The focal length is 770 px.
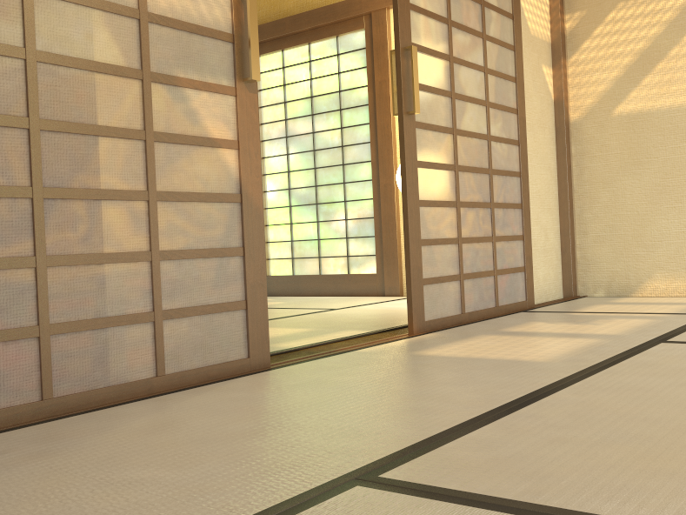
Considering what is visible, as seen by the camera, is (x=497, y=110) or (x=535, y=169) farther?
(x=535, y=169)

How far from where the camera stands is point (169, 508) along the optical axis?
1.25 m

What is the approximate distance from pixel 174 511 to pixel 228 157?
1.54 m

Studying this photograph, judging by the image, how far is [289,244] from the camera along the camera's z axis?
669cm

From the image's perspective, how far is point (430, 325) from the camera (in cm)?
356

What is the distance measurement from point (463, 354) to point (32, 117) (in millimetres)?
1612

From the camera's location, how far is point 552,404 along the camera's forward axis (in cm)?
187

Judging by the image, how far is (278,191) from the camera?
6.75 m

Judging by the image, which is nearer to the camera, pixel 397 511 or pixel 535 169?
pixel 397 511

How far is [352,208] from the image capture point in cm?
627

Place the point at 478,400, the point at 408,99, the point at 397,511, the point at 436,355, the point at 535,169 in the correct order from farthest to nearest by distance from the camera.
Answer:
the point at 535,169 → the point at 408,99 → the point at 436,355 → the point at 478,400 → the point at 397,511

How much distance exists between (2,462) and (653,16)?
15.0 ft

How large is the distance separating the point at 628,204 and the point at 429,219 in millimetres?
1962

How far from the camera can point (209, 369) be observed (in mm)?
2474

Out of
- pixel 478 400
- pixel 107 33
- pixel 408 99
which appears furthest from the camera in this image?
pixel 408 99

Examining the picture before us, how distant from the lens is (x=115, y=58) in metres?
2.23

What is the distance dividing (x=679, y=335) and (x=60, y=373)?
2.25 m

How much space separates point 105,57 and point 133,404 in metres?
0.98

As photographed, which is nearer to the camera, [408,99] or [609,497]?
[609,497]

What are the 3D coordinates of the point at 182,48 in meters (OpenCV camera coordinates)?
(-0.51, -0.66, 2.43)

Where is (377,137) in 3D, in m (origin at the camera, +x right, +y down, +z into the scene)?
(0.27, -0.93, 6.00)

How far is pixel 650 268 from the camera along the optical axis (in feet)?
16.0

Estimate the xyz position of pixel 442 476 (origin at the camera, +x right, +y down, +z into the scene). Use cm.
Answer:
(17, 38, 135)
